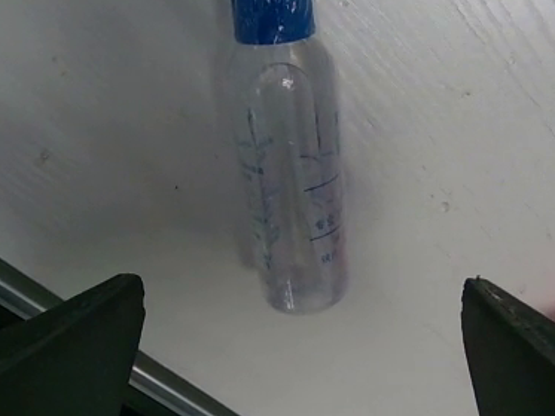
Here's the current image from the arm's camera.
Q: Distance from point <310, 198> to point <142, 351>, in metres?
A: 0.114 metres
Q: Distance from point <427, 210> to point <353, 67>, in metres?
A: 0.061 metres
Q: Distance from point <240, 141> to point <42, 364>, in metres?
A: 0.095 metres
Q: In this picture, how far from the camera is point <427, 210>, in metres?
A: 0.212 metres
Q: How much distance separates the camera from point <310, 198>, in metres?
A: 0.177 metres
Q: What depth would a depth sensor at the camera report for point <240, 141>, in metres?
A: 0.178 metres
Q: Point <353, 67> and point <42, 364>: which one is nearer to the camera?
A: point <42, 364>
